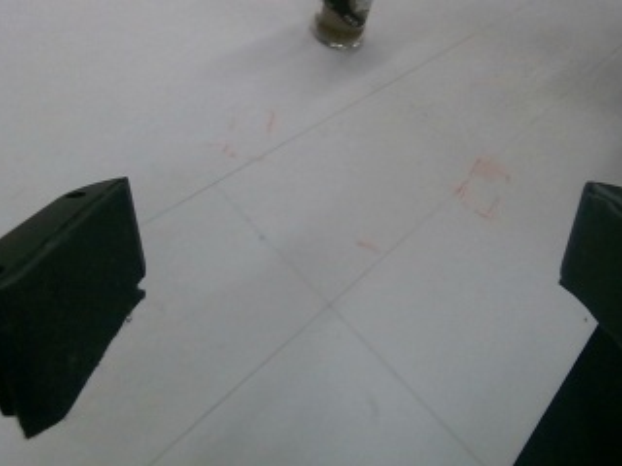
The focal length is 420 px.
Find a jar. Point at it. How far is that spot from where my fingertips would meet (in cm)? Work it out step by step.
Where the fingertips would meet: pixel (345, 215), depth ≈ 10.8 cm
Jar: pixel (343, 22), depth ≈ 29.8 cm
Forward = object depth - fingertip depth = 29.8 - 10.8 = 19.0 cm
Right of the fingertips ≈ 0.7 cm
Down from the fingertips ≈ -14.5 cm
Total distance = √(forward² + right² + down²) = √(19.0² + 0.7² + (-14.5)²) = 23.9 cm
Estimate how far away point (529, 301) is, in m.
0.23
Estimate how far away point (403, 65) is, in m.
0.32
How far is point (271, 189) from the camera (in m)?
0.24
